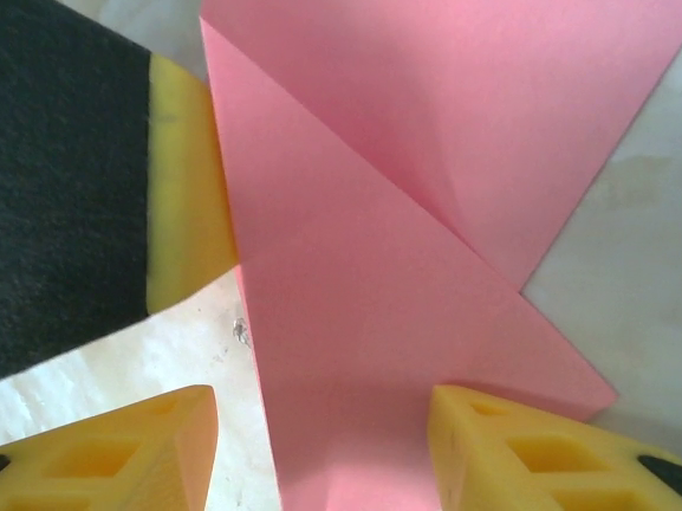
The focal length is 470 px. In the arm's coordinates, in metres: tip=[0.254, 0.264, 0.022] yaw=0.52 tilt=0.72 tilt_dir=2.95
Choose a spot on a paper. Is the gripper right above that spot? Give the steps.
Paper: pixel (375, 309)
Where the gripper would land: (342, 397)
Error right in the image: about 0.008 m
Error up in the image: about 0.020 m
Image right, in the arm's axes = (cos(yaw), sin(yaw)) = (cos(0.52), sin(0.52)) = (0.868, 0.497)
Image up, in the arm's axes = (-sin(yaw), cos(yaw)) = (-0.497, 0.868)
Move = error right * image right + error up * image up = 0.008 * (0.868, 0.497) + 0.020 * (-0.497, 0.868) = (-0.003, 0.021) m
Goal = tip + move = (0.254, 0.264) + (-0.003, 0.021) = (0.251, 0.285) m
Distance to move = sqrt((-0.003)^2 + 0.021^2) = 0.021 m
Lined up (within 0.02 m)? 0.021 >= 0.02, so no
